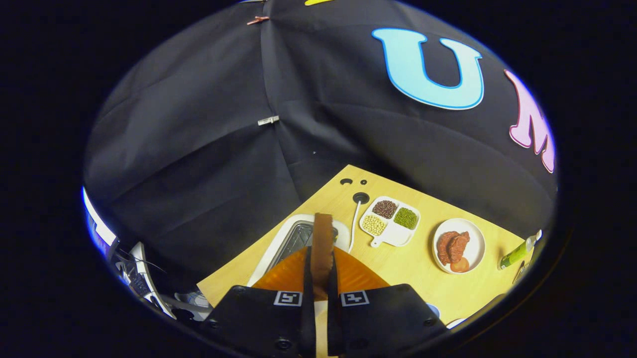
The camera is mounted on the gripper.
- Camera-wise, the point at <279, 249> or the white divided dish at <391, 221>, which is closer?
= point at <279, 249>
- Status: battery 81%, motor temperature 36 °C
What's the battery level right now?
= 81%
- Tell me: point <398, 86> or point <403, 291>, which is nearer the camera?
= point <403, 291>
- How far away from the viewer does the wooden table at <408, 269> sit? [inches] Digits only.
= 12.1
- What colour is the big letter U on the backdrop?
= Light blue
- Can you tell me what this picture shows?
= A fisheye view looks past a gripper at a light wooden table holding a divided dish, a bowl of reddish-brown food and an electric appliance, with a black cloth backdrop behind it.
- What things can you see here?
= Table, divided dish, bowl of food, white-rimmed appliance, green bottle-like item, black cloth, clips, large letters
